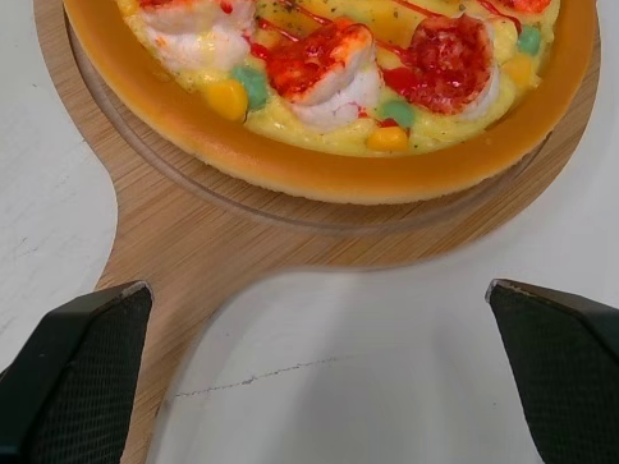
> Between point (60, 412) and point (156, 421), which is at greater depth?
point (156, 421)
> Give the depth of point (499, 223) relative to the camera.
6.0 inches
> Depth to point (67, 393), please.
2.5 inches
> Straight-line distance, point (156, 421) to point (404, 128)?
3.9 inches
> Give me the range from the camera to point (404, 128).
5.3 inches
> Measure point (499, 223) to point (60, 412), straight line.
5.1 inches
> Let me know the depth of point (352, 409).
5.2 inches
